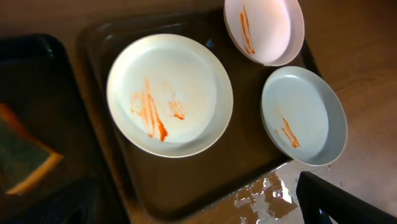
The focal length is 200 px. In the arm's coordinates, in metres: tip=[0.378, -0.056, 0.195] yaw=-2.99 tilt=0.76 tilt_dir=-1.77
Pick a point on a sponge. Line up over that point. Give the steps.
Sponge: at (22, 155)
Where the gripper would land: (154, 170)
Error right in the picture ~ -0.143 m
Error up in the picture ~ 0.016 m
Picture right, in the arm's axes = (cos(yaw), sin(yaw)) = (cos(-2.99), sin(-2.99)) = (-0.989, -0.151)
Picture up, in the arm's axes = (-sin(yaw), cos(yaw)) = (0.151, -0.989)
Move = error right * picture right + error up * picture up = -0.143 * (-0.989, -0.151) + 0.016 * (0.151, -0.989) = (0.144, 0.006) m
Goal = tip + move = (0.378, -0.056) + (0.144, 0.006) = (0.522, -0.050) m
Distance to move = sqrt(0.144**2 + 0.006**2) = 0.144 m
Lined up before the move (within 0.02 m)? 0.144 >= 0.02, so no
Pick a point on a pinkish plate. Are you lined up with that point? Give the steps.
Pinkish plate: at (263, 28)
Where the gripper would land: (154, 170)
Error right in the picture ~ 0.195 m
Error up in the picture ~ 0.267 m
Picture right, in the arm's axes = (cos(yaw), sin(yaw)) = (cos(-2.99), sin(-2.99)) = (-0.989, -0.151)
Picture up, in the arm's axes = (-sin(yaw), cos(yaw)) = (0.151, -0.989)
Move = error right * picture right + error up * picture up = 0.195 * (-0.989, -0.151) + 0.267 * (0.151, -0.989) = (-0.153, -0.294) m
Goal = tip + move = (0.378, -0.056) + (-0.153, -0.294) = (0.225, -0.350) m
Distance to move = sqrt((-0.153)**2 + (-0.294)**2) = 0.331 m
Lined up (within 0.02 m)? 0.331 >= 0.02, so no
